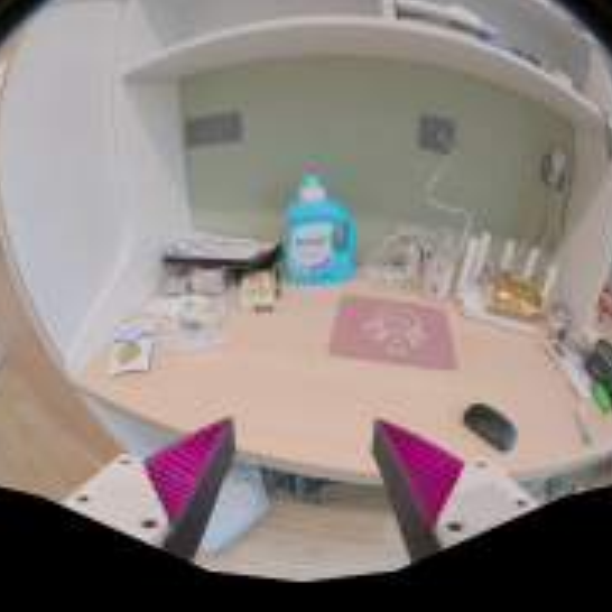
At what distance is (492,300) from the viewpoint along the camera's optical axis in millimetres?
594

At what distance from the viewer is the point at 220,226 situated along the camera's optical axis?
2.844 ft

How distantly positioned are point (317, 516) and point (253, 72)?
4.836ft

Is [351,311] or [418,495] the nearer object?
[418,495]

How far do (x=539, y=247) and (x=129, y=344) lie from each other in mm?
1114

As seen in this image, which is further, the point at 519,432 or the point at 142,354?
the point at 142,354

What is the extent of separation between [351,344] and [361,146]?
0.488m

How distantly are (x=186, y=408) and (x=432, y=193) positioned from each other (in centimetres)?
74.5

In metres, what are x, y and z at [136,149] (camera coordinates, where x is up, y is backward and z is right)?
(0.391, -0.558, -0.416)

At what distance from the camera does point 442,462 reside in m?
0.101

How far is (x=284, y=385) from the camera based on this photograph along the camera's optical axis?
0.497m

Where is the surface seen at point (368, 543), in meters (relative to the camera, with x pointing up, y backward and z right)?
(-0.879, -0.805, 0.236)

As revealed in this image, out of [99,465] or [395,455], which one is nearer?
[395,455]

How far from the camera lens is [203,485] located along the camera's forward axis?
0.304ft

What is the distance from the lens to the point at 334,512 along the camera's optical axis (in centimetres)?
92.8

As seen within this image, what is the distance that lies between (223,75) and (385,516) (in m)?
1.573

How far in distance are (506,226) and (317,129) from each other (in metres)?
0.577

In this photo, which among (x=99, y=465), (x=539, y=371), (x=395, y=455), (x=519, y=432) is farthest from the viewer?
(x=99, y=465)

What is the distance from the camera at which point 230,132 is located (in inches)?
27.18

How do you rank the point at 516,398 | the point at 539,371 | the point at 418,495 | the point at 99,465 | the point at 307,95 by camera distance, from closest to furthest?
the point at 418,495 < the point at 516,398 < the point at 539,371 < the point at 307,95 < the point at 99,465

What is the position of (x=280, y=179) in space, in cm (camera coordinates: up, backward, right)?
(34.4, -74.9, -6.8)

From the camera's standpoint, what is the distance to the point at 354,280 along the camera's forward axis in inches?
30.83

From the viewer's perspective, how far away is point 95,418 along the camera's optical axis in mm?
517
